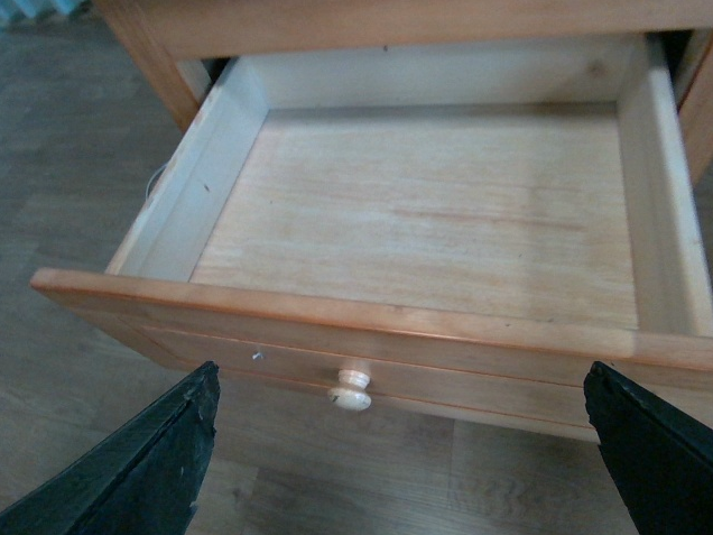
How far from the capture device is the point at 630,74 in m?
0.335

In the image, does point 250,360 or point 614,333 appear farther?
point 250,360

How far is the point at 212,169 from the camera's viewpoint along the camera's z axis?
390mm

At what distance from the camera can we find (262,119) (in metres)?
0.460

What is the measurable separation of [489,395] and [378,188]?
206mm

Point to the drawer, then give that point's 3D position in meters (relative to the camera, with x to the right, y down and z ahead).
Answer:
(390, 319), at (0.015, 0.023, 0.201)

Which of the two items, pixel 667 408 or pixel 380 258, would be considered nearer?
pixel 667 408

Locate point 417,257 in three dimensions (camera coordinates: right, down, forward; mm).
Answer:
(47, -8, 341)

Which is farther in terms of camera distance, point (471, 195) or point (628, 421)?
point (471, 195)

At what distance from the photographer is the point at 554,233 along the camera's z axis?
32.5cm

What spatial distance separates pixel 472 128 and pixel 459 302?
0.171 metres

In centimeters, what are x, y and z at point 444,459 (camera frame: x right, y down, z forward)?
(10.6, 23.2, 53.5)

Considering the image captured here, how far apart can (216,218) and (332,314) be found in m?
0.234

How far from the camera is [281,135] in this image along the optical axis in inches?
17.62

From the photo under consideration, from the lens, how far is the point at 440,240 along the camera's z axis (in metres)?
0.345

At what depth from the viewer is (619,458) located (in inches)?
3.33

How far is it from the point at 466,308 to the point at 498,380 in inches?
3.74

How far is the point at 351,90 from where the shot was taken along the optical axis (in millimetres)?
426
